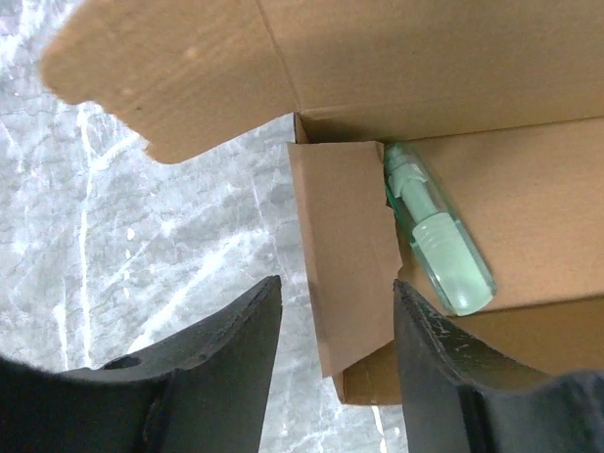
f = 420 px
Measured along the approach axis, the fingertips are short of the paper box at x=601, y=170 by 7.3 centimeters.
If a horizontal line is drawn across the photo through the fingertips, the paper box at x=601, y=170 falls above it.
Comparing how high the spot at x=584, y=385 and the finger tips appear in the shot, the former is lower.
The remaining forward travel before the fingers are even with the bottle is 3.5 centimeters.
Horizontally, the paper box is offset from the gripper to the right.
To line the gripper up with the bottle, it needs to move 4.7 centimeters right.
